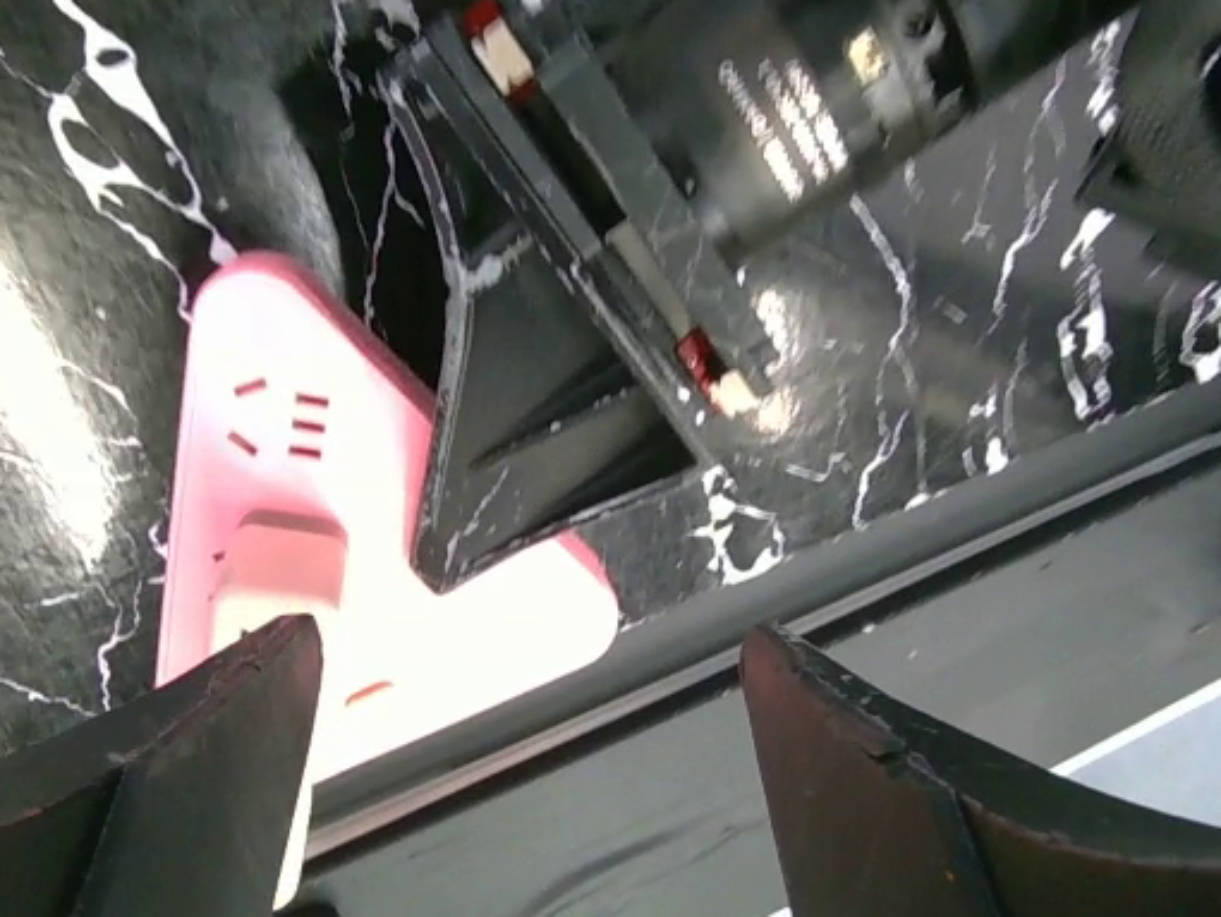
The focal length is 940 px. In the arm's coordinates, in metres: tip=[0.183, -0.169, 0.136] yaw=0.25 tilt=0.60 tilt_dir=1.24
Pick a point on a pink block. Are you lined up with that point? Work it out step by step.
Pink block: at (305, 424)
Going straight down, the gripper lands at: (419, 485)
Gap right in the image ~ -0.023 m
Gap up in the image ~ 0.012 m
Image right, in the arm's axes = (cos(yaw), sin(yaw)) = (cos(0.25), sin(0.25)) = (0.969, 0.247)
Image up, in the arm's axes = (-sin(yaw), cos(yaw)) = (-0.247, 0.969)
Move = gap right * image right + gap up * image up = -0.023 * (0.969, 0.247) + 0.012 * (-0.247, 0.969) = (-0.025, 0.006) m
Goal = tip + move = (0.183, -0.169) + (-0.025, 0.006) = (0.158, -0.163) m
Distance to move = sqrt((-0.025)**2 + 0.006**2) = 0.026 m
Lined up (within 0.02 m)? 0.026 >= 0.02, so no
